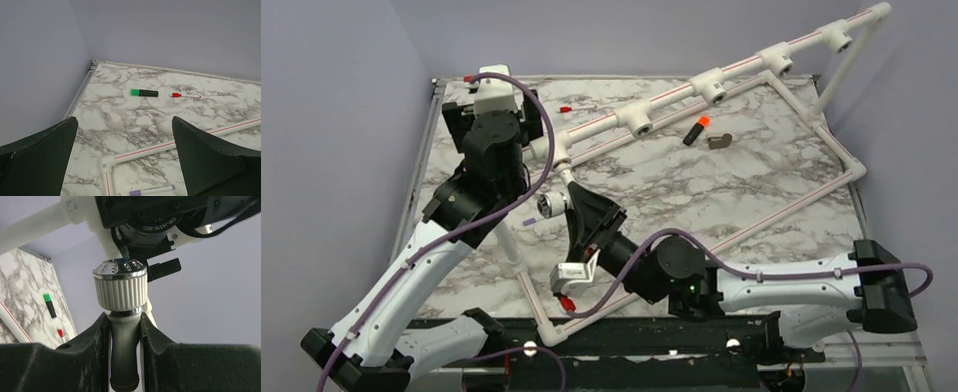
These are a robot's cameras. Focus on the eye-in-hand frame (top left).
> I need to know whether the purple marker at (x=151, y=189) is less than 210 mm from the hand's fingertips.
no
